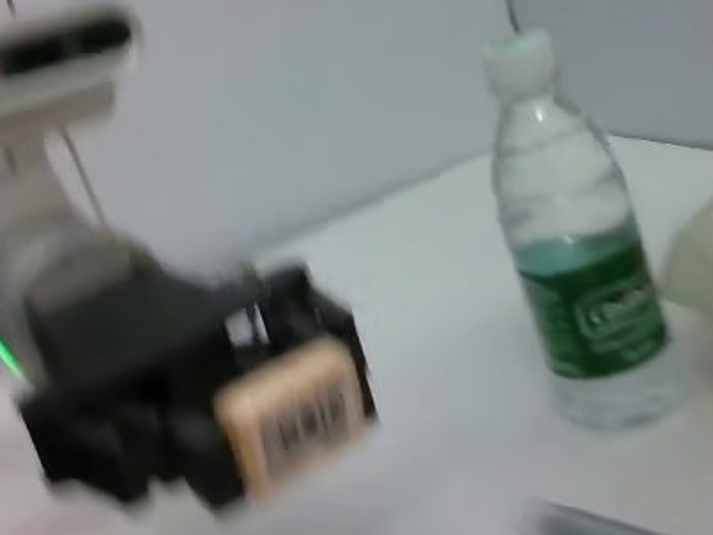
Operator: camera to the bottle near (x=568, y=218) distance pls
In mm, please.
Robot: 457 mm
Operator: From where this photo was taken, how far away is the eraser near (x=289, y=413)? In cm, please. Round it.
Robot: 35 cm
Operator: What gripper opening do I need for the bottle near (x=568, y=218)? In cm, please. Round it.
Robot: 6 cm
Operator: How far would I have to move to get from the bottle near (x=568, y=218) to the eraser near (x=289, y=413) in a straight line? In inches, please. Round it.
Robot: 6 in
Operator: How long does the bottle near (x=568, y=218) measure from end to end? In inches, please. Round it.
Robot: 7 in
